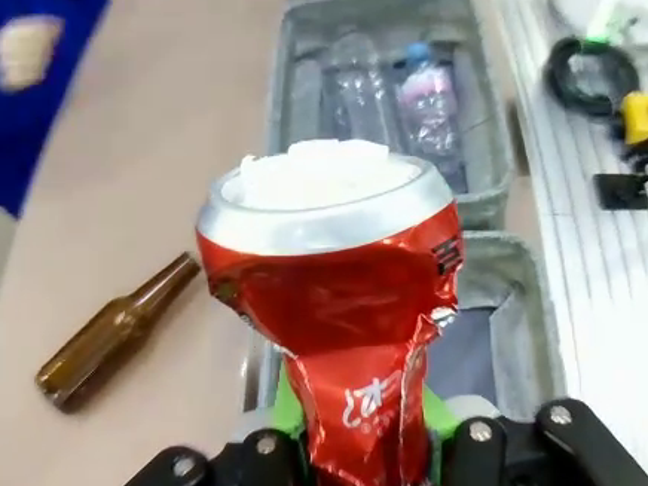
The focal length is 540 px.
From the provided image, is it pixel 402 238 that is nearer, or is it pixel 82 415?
pixel 402 238

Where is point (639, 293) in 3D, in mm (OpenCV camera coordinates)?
(401, 65, 602)

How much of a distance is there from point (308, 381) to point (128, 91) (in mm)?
671

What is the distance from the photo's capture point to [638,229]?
64.4 centimetres

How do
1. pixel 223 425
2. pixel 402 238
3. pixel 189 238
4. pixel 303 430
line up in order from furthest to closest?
1. pixel 189 238
2. pixel 223 425
3. pixel 303 430
4. pixel 402 238

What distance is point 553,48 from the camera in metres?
0.777

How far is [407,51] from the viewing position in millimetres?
618

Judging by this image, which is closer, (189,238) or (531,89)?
(189,238)

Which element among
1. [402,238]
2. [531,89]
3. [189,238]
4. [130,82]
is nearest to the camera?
[402,238]

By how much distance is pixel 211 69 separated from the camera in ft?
2.224

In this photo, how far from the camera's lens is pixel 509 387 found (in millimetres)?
437

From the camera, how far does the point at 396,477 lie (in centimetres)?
10.7

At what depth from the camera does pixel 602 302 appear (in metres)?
0.604

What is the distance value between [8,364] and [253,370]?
0.281 meters

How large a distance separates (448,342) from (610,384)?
252mm

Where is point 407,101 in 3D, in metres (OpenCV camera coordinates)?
(0.090, -0.151, 0.558)

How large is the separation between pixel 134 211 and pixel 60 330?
0.156 meters

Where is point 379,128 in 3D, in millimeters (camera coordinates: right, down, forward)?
(62, -127, 587)

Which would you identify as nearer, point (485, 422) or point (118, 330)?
point (485, 422)

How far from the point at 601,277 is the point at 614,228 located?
3.12 inches

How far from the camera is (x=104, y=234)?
57.1cm

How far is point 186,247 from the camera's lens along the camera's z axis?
549mm

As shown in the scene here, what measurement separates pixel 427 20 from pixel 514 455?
23.19 inches
